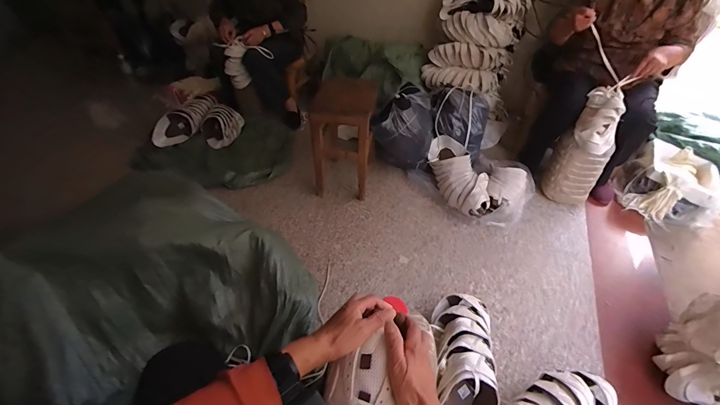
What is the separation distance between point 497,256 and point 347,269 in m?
0.556

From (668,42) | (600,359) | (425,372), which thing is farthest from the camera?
(668,42)

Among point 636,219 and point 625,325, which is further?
point 636,219

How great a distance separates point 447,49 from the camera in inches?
64.62

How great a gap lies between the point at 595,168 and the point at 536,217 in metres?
0.285

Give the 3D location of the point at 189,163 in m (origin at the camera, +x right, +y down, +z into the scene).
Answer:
(-0.758, -0.173, 1.414)

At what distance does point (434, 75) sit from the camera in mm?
1701

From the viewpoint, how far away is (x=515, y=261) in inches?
45.79

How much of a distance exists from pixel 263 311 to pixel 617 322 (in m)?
1.055

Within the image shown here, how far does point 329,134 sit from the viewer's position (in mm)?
1391

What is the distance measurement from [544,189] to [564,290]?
52.0 centimetres

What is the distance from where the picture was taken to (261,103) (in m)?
1.602

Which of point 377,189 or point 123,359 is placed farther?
point 377,189

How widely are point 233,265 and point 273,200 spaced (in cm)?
48.3

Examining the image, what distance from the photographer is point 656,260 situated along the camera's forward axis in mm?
1180

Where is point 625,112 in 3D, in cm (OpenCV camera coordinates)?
(96.5, -32.9, 115.9)

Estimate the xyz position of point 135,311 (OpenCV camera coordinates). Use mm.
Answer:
(-595, 288, 845)

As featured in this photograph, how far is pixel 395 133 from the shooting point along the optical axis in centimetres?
132.1

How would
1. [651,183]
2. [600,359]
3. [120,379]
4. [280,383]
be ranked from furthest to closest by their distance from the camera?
[651,183] → [600,359] → [120,379] → [280,383]

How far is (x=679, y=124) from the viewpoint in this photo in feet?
5.254

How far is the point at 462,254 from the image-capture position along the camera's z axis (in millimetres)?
1195

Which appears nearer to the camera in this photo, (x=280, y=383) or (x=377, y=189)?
(x=280, y=383)

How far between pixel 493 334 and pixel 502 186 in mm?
612
